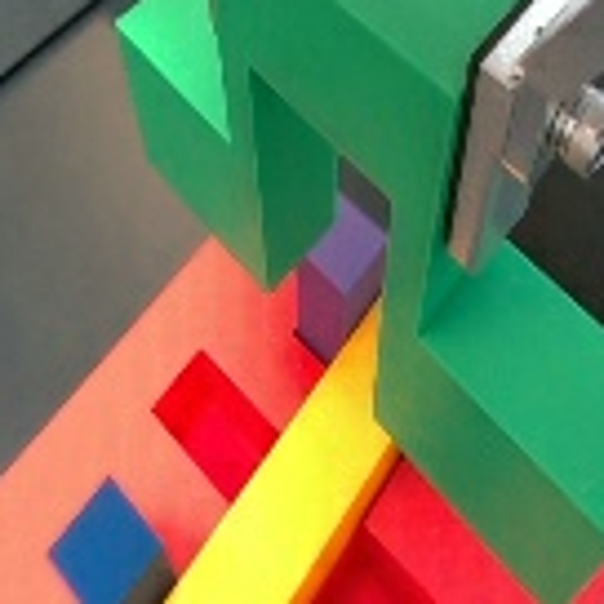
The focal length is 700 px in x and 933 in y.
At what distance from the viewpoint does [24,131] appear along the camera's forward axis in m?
0.47

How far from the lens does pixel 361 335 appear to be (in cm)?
31.4

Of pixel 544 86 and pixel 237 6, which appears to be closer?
pixel 544 86

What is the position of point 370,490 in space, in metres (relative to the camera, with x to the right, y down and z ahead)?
(0.030, 0.062, 0.308)

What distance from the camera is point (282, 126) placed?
0.571 feet

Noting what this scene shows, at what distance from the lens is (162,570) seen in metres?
0.26

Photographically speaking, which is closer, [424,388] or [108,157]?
[424,388]

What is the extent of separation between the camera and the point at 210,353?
1.130 feet

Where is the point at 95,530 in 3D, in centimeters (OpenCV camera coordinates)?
(-7.4, 6.1, 25.4)

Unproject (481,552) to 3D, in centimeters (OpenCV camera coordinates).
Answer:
(7.8, 8.1, 30.3)

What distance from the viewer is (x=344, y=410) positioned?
300 millimetres

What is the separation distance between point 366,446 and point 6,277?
253 mm

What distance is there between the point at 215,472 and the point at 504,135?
280 millimetres

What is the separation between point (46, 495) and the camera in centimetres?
31.6

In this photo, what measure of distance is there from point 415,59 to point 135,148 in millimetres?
379

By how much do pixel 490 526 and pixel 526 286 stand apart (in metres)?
0.05

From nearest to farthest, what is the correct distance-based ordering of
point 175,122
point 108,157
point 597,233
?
point 175,122 → point 597,233 → point 108,157

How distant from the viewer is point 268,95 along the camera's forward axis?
0.540ft

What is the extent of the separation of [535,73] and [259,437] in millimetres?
266

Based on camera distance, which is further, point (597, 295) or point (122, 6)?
point (122, 6)

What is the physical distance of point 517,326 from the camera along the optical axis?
0.16 metres

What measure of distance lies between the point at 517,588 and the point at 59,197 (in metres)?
0.33

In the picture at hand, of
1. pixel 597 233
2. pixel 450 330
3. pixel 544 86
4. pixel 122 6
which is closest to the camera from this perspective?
pixel 544 86
